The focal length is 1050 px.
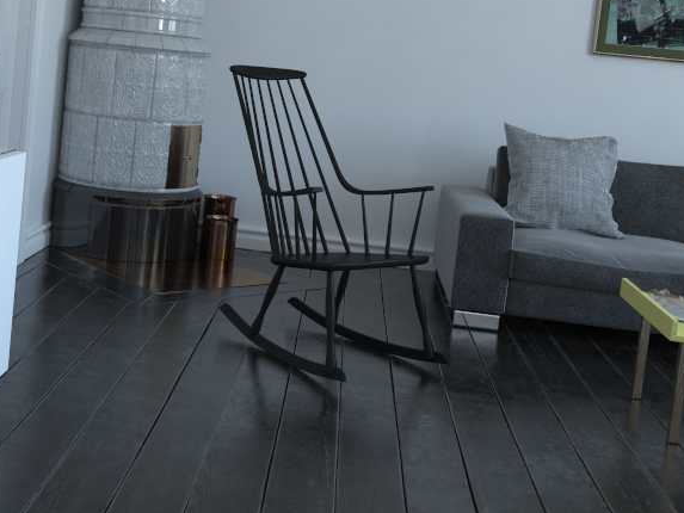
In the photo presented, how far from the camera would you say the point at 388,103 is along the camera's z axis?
5491 millimetres

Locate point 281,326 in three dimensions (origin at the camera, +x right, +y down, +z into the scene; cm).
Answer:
(-24, 27, 418)

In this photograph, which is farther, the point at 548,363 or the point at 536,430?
the point at 548,363

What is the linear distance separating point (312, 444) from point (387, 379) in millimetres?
728

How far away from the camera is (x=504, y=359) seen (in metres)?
4.12

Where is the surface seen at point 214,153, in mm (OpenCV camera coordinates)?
(-680, -548, 5553)

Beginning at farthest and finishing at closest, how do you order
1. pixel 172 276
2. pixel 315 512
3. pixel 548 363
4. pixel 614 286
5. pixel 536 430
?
1. pixel 172 276
2. pixel 614 286
3. pixel 548 363
4. pixel 536 430
5. pixel 315 512

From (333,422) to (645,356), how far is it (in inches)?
48.8

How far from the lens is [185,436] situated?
2936 millimetres

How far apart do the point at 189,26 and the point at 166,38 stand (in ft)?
0.52

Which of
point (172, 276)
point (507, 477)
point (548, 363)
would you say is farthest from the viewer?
point (172, 276)

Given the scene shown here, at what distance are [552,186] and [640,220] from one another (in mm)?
552

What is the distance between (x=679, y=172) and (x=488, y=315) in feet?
4.45

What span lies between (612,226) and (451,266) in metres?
0.82

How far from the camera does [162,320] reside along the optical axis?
4.05 m

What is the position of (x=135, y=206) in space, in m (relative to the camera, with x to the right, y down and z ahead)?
(-0.98, -0.23, 4.92)

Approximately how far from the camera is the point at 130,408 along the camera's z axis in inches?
121

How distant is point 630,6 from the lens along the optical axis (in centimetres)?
539

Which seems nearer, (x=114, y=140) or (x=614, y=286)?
(x=614, y=286)

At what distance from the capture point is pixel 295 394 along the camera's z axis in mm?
3403

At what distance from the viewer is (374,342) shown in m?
4.03

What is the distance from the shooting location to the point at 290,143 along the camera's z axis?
5535 millimetres

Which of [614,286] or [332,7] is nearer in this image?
[614,286]
